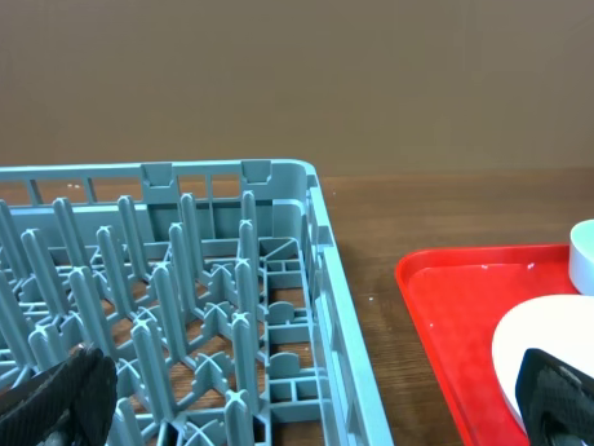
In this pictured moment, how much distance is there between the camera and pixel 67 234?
38.0cm

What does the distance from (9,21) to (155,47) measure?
162mm

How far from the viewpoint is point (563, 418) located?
0.07m

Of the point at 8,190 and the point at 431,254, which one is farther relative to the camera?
the point at 8,190

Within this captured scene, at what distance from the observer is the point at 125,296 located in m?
0.34

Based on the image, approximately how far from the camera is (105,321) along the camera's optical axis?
0.932 feet

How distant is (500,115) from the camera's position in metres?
0.60

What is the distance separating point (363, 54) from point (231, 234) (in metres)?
0.30

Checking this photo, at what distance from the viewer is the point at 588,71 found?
57.5cm

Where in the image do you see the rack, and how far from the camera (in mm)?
[329, 286], 223 mm

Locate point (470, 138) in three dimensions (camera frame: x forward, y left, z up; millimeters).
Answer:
(612, -260, 125)

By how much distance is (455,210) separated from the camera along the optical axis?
0.53 meters

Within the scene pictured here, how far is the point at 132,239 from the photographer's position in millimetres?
377

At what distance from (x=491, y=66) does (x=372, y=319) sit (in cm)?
41.5

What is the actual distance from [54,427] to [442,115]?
1.983ft

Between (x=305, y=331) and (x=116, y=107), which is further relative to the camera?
(x=116, y=107)

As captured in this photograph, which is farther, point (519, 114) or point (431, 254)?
point (519, 114)

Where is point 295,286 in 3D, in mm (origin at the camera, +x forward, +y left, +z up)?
(392, 1, -59)
